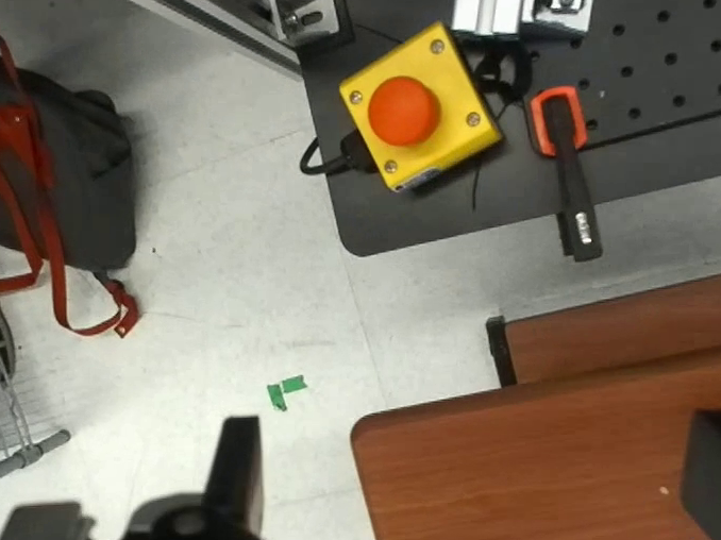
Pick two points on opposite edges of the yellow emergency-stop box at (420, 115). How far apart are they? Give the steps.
True size ≈ 8.0 cm
Edges: (388, 53), (448, 169)
Apparent size = √((448 − 388)² + (169 − 53)²) = 131 px
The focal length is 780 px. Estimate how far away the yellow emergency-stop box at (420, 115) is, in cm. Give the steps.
Distance from the camera = focal length × true size / apparent size = 780 × 8.0 / 131 = 47.6 cm
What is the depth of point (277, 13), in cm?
52.9
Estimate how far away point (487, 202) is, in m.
0.542
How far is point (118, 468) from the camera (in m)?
1.532
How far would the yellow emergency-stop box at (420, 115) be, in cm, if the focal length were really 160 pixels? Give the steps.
Distance from the camera = focal length × true size / apparent size = 160 × 8.0 / 131 = 9.8 cm
